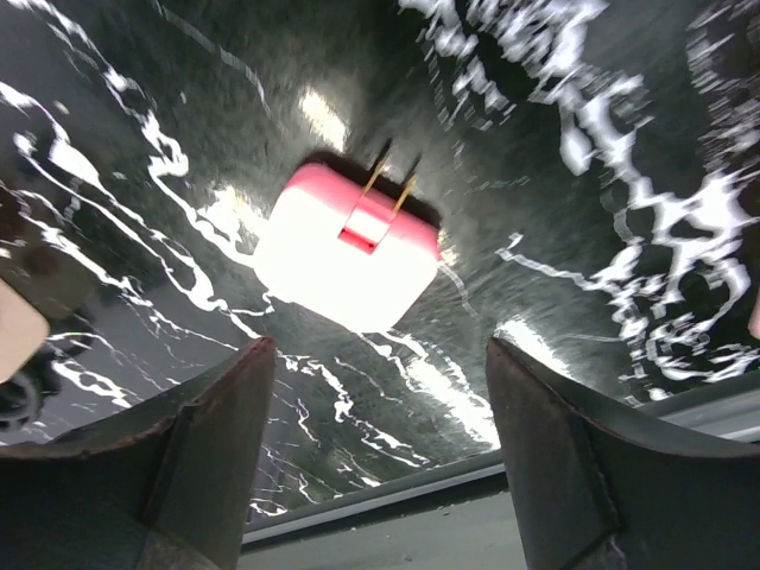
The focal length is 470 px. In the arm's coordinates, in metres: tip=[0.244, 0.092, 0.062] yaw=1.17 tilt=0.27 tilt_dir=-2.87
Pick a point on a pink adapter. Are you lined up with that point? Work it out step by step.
Pink adapter: at (341, 252)
Where the gripper would land: (396, 278)
Error right in the picture ≈ -0.021 m
Error up in the picture ≈ 0.011 m
Picture right, in the arm's axes = (cos(yaw), sin(yaw)) = (cos(1.17), sin(1.17)) = (0.390, 0.921)
Picture up, in the arm's axes = (-sin(yaw), cos(yaw)) = (-0.921, 0.390)
Move = error right × picture right + error up × picture up = -0.021 × (0.390, 0.921) + 0.011 × (-0.921, 0.390) = (-0.018, -0.015) m
Goal = tip + move = (0.244, 0.092) + (-0.018, -0.015) = (0.226, 0.077) m
Length of the move = √((-0.018)² + (-0.015)²) = 0.023 m
Lined up (within 0.02 m)? 0.023 ≥ 0.02, so no
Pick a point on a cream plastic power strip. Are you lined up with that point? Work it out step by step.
Cream plastic power strip: at (25, 329)
Where the gripper would land: (396, 278)
Error right in the picture ≈ -0.196 m
Error up in the picture ≈ -0.056 m
Picture right, in the arm's axes = (cos(yaw), sin(yaw)) = (cos(1.17), sin(1.17)) = (0.390, 0.921)
Picture up, in the arm's axes = (-sin(yaw), cos(yaw)) = (-0.921, 0.390)
Move = error right × picture right + error up × picture up = -0.196 × (0.390, 0.921) + (-0.056) × (-0.921, 0.390) = (-0.025, -0.202) m
Goal = tip + move = (0.244, 0.092) + (-0.025, -0.202) = (0.219, -0.110) m
Length of the move = √((-0.025)² + (-0.202)²) = 0.204 m
Lined up (within 0.02 m)? 0.204 ≥ 0.02, so no
